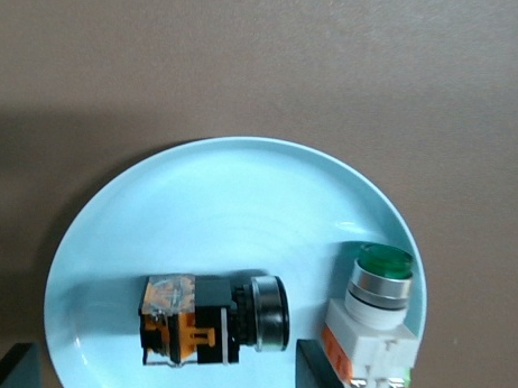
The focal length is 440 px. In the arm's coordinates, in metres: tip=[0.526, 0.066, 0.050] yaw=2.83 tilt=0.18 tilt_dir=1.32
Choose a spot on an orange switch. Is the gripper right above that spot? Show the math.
Orange switch: at (211, 319)
Spot straight below the gripper: (173, 310)
Error right in the picture: about 0.016 m
Error up in the picture: about -0.003 m
Picture right, in the arm's axes = (cos(yaw), sin(yaw)) = (cos(2.83), sin(2.83)) = (-0.952, 0.307)
Picture up, in the arm's axes = (-sin(yaw), cos(yaw)) = (-0.307, -0.952)
Move = error right * picture right + error up * picture up = 0.016 * (-0.952, 0.307) + (-0.003) * (-0.307, -0.952) = (-0.014, 0.008) m
New position = tip + move = (0.526, 0.066) + (-0.014, 0.008) = (0.512, 0.074) m
Length of the move = sqrt((-0.014)^2 + 0.008^2) = 0.016 m
Lined up (within 0.02 m)? 0.016 < 0.02, so yes
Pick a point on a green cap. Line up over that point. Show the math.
Green cap: at (375, 323)
Spot straight below the gripper: (173, 310)
Error right in the picture: about 0.091 m
Error up in the picture: about -0.012 m
Picture right, in the arm's axes = (cos(yaw), sin(yaw)) = (cos(2.83), sin(2.83)) = (-0.952, 0.307)
Picture up, in the arm's axes = (-sin(yaw), cos(yaw)) = (-0.307, -0.952)
Move = error right * picture right + error up * picture up = 0.091 * (-0.952, 0.307) + (-0.012) * (-0.307, -0.952) = (-0.083, 0.039) m
New position = tip + move = (0.526, 0.066) + (-0.083, 0.039) = (0.443, 0.105) m
Length of the move = sqrt((-0.083)^2 + 0.039^2) = 0.092 m
Lined up already (within 0.02 m)? 0.092 >= 0.02, so no
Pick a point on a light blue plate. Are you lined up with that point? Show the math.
Light blue plate: at (215, 194)
Spot straight below the gripper: (173, 310)
Error right in the picture: about 0.020 m
Error up in the picture: about 0.044 m
Picture right, in the arm's axes = (cos(yaw), sin(yaw)) = (cos(2.83), sin(2.83)) = (-0.952, 0.307)
Picture up, in the arm's axes = (-sin(yaw), cos(yaw)) = (-0.307, -0.952)
Move = error right * picture right + error up * picture up = 0.020 * (-0.952, 0.307) + 0.044 * (-0.307, -0.952) = (-0.033, -0.036) m
New position = tip + move = (0.526, 0.066) + (-0.033, -0.036) = (0.493, 0.030) m
Length of the move = sqrt((-0.033)^2 + (-0.036)^2) = 0.049 m
Lined up (within 0.02 m)? 0.049 >= 0.02, so no
